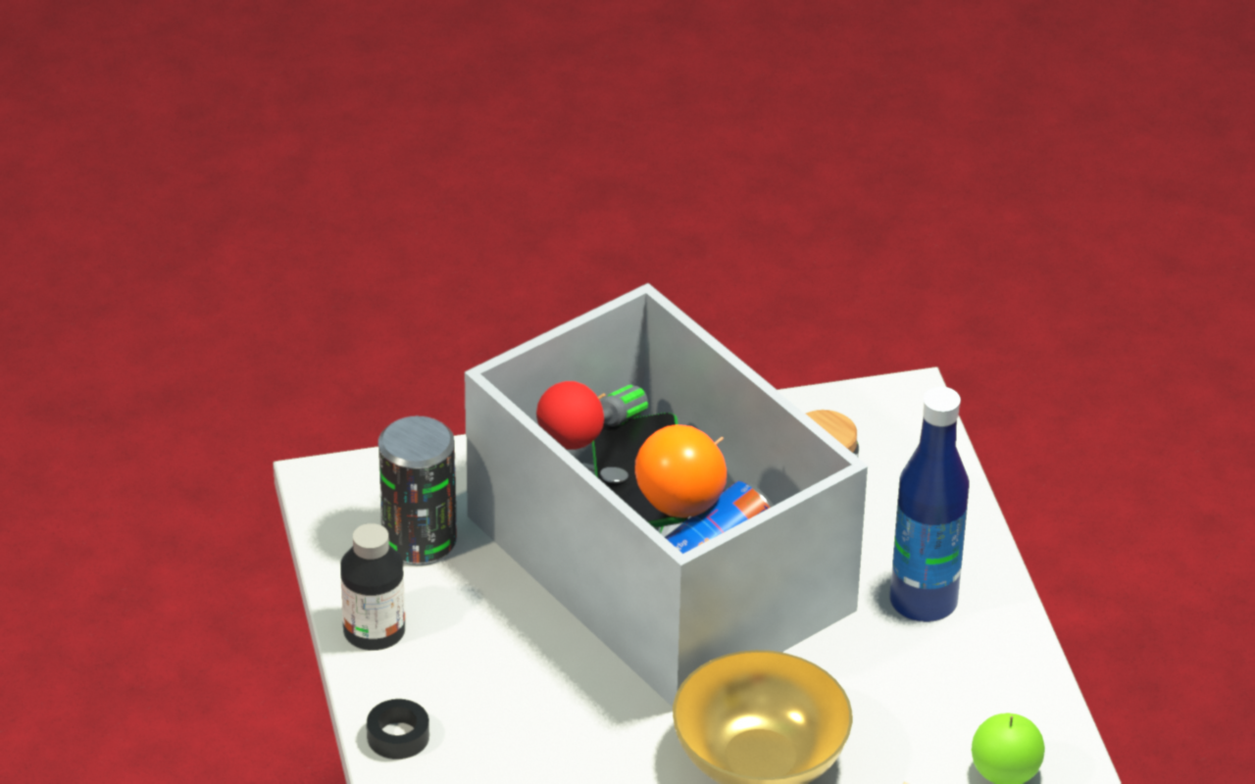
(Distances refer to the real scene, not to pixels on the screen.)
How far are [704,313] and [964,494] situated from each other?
1370 mm

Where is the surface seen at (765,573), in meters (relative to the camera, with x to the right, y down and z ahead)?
(0.115, 0.152, 3.285)

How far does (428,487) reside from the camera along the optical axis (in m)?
3.381

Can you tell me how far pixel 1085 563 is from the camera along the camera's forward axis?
4347 mm

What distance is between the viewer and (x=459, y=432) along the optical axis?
449.5cm

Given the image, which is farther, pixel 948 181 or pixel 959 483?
pixel 948 181

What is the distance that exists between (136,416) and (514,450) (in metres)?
1.238

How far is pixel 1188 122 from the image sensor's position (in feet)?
16.253

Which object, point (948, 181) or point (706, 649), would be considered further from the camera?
point (948, 181)

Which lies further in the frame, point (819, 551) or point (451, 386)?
point (451, 386)

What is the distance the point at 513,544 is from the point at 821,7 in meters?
1.843

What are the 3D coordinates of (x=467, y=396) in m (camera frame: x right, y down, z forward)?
(-0.139, 0.004, 3.393)

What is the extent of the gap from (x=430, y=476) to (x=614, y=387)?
22.0 cm

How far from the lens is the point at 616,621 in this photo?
333.7 centimetres

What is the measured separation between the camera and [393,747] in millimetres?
3257

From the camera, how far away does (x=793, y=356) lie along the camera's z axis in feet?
15.105

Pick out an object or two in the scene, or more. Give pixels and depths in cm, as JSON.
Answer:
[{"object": "coin", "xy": [614, 474], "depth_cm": 339.6}, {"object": "can", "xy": [418, 488], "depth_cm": 337.9}]

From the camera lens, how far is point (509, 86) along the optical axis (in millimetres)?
4991
